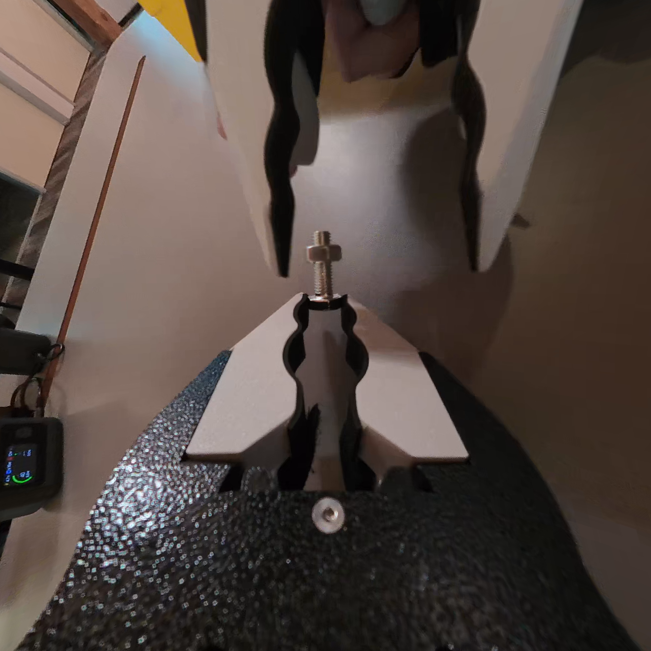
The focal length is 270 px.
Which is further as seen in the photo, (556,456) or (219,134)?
(219,134)

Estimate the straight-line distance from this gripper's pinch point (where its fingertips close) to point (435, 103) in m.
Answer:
0.133

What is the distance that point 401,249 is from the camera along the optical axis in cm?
14.9

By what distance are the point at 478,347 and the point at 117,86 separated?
67.6cm

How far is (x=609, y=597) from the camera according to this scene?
86 mm

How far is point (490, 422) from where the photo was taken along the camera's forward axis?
7.1cm

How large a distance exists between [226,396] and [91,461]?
251mm

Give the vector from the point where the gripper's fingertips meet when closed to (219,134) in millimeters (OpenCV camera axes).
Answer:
(-103, -170, 113)

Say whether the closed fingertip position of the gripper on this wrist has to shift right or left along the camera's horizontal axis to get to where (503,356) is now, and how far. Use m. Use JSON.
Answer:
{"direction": "right", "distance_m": 0.075}

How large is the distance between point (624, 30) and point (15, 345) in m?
0.535

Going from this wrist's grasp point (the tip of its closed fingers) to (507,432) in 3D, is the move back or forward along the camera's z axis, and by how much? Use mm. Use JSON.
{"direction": "back", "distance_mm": 83}

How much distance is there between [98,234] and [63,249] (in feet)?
0.320

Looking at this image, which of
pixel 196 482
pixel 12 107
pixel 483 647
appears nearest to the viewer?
pixel 483 647

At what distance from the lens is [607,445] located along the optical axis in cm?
9.5

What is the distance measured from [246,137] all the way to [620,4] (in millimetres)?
192

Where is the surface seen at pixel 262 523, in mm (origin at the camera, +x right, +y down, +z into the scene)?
(-11, 35, 49)

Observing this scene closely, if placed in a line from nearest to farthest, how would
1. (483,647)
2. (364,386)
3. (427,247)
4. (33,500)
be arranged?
(483,647), (364,386), (427,247), (33,500)

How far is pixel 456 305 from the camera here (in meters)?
0.129

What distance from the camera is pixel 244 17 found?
0.073 m

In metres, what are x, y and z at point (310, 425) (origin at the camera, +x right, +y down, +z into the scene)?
(-0.008, 0.054, 0.148)

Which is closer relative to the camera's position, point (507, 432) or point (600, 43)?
point (507, 432)

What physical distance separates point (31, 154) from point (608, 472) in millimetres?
4664

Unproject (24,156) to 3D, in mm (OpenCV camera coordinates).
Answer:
(-3142, -1763, 2849)

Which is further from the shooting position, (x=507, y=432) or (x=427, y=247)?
(x=427, y=247)

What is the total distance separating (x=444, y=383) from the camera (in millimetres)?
83

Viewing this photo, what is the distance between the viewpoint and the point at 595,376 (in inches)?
3.94

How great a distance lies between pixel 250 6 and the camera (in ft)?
0.235
